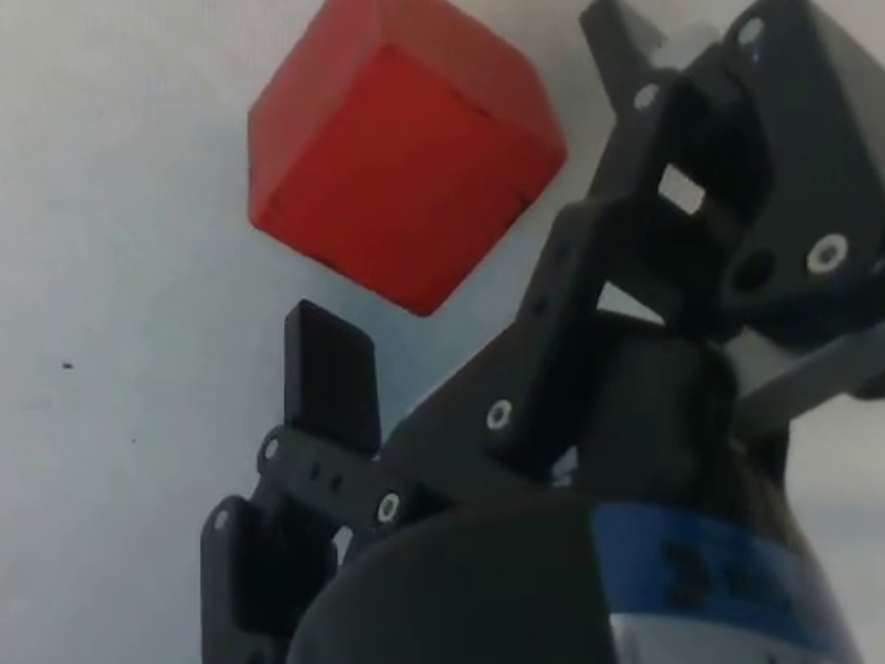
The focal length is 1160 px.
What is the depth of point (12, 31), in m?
0.264
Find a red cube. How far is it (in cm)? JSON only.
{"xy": [405, 130], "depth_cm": 22.8}
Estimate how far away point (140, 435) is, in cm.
34.4
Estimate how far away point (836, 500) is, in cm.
37.5
